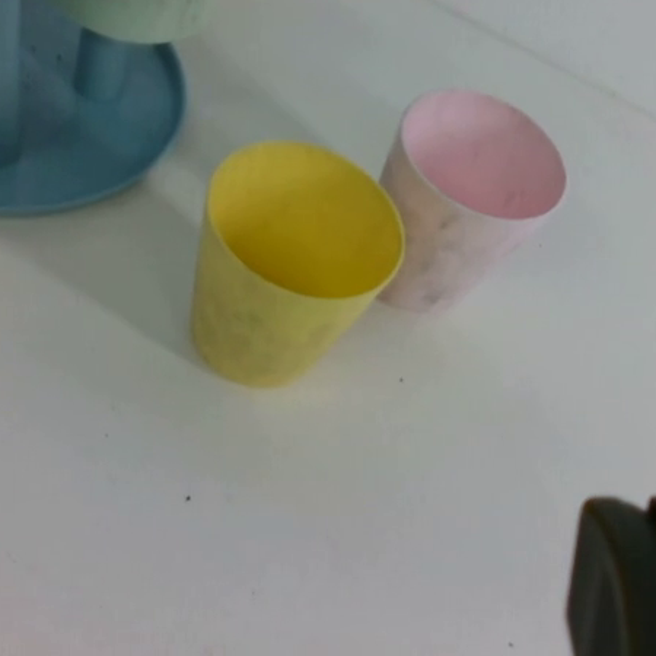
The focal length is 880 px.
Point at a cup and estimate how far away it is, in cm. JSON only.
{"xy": [301, 247], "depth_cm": 38.0}
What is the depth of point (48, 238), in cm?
39.1
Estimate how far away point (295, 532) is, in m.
0.348
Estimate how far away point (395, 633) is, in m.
0.339
